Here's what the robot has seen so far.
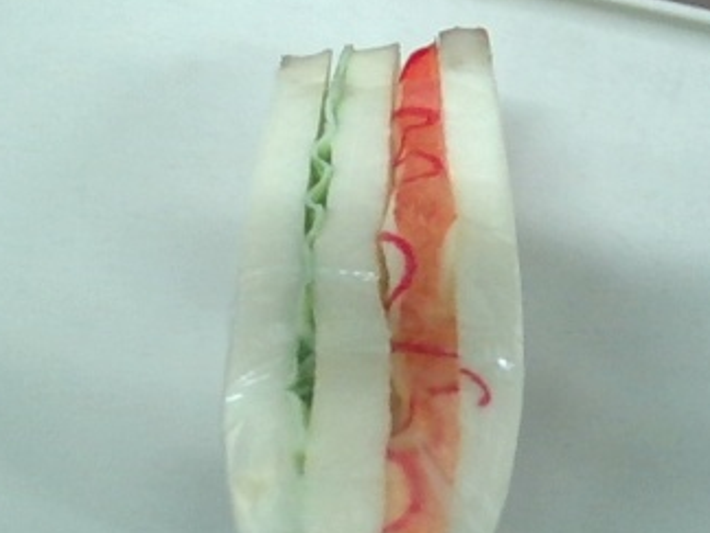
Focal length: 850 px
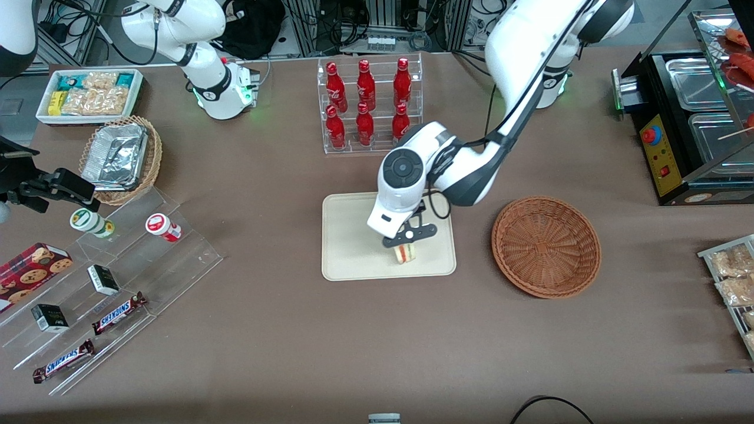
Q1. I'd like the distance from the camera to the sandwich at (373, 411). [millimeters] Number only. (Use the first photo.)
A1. 126

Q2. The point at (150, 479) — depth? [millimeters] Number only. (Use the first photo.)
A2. 286

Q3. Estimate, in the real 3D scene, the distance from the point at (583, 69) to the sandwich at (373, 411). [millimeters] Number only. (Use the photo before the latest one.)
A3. 158

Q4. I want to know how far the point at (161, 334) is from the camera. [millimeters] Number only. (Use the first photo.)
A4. 275

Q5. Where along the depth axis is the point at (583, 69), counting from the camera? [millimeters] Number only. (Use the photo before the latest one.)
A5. 246

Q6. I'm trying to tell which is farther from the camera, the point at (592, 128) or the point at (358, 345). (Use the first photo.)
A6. point at (592, 128)

